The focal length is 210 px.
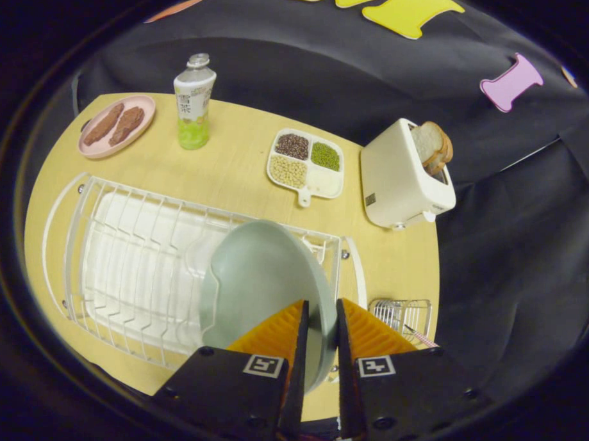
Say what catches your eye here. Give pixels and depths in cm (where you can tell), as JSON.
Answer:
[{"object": "small wire basket", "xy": [402, 316]}, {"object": "table", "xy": [230, 171], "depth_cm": 36.4}, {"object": "bottle", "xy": [193, 102], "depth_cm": 22.0}, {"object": "pink dish", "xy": [116, 125]}, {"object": "white dish rack", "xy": [121, 262]}, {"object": "toaster", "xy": [404, 175], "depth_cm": 31.8}]

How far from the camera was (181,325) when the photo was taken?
0.233 metres

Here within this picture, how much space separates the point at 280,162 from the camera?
0.403m

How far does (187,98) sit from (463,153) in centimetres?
82.2

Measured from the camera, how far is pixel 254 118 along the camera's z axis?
442 millimetres

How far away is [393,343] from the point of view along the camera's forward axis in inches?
2.91

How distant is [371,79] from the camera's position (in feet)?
1.199

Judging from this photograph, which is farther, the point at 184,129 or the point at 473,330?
the point at 473,330

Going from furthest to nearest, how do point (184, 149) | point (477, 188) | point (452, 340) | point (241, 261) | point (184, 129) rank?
point (477, 188) → point (452, 340) → point (184, 149) → point (184, 129) → point (241, 261)

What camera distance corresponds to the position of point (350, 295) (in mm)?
364

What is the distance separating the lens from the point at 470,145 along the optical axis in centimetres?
47.2

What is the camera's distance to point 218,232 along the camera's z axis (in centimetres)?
31.6

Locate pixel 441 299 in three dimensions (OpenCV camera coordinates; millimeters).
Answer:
(626, 403, 670)

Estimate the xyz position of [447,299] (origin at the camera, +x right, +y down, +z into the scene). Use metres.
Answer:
(0.638, 0.395, 0.641)

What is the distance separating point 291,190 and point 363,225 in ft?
0.603

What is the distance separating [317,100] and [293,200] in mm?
340

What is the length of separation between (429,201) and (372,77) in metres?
0.378

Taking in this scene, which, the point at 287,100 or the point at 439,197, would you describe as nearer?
the point at 439,197
